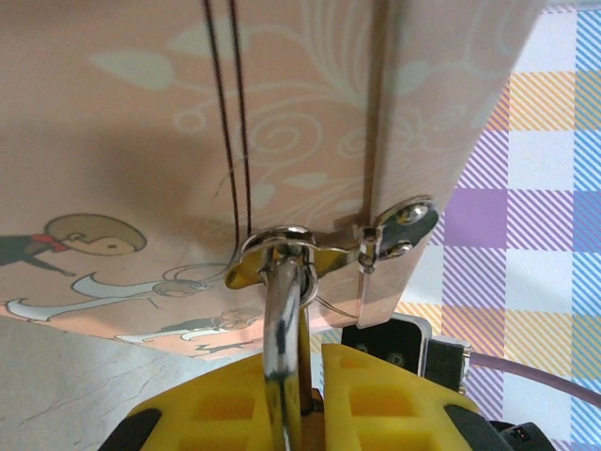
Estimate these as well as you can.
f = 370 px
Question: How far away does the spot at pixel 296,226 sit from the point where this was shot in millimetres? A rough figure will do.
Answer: 70

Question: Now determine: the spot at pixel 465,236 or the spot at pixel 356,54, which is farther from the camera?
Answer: spot at pixel 465,236

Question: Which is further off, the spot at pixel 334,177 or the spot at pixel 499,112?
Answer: spot at pixel 499,112

